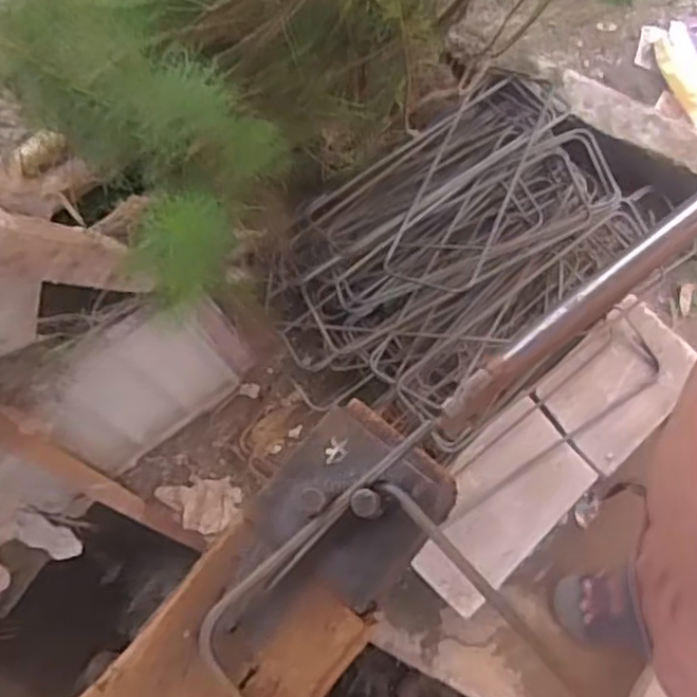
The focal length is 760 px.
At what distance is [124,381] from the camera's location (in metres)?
1.24

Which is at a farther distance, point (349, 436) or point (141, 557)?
point (141, 557)

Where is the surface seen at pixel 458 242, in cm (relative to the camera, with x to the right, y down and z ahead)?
(19.5, -18.4, 131.5)

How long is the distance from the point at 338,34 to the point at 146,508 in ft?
2.72

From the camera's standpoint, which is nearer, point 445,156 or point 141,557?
point 445,156

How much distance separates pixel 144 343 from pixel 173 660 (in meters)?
0.76

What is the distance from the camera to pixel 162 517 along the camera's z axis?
139.6 cm

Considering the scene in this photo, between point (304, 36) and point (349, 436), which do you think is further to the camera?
point (304, 36)

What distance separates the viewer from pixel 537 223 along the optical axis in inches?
51.77

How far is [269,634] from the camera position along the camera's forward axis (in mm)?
478

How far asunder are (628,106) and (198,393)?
3.071ft

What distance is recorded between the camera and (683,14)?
144.5 centimetres

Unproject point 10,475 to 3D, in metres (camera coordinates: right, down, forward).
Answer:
(-0.472, 0.183, 1.209)

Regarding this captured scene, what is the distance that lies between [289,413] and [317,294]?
0.24 meters

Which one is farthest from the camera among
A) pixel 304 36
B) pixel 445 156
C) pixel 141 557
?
pixel 141 557

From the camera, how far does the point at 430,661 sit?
1266 mm

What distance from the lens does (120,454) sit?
4.505 ft

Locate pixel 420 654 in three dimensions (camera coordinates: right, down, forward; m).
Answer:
(0.126, 0.515, 1.280)

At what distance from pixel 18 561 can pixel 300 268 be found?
0.66 metres

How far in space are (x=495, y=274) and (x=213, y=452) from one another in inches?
23.08

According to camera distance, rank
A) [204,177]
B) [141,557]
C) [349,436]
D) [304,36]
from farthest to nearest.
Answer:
[141,557]
[304,36]
[204,177]
[349,436]

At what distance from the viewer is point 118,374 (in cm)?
122.0

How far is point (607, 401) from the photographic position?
1.25 m
